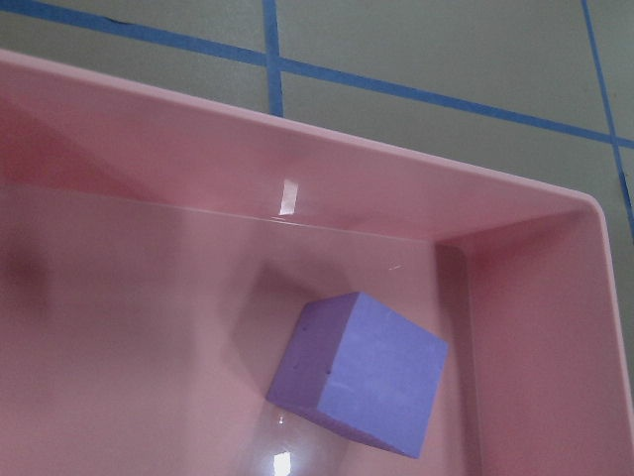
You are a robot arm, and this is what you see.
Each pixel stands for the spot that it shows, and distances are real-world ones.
est. distance the spot at pixel (384, 242) to the spot at pixel (121, 18) = 0.212 meters
the spot at pixel (242, 414) z-depth = 0.250 meters
camera depth of the spot at pixel (588, 410) = 0.262 meters
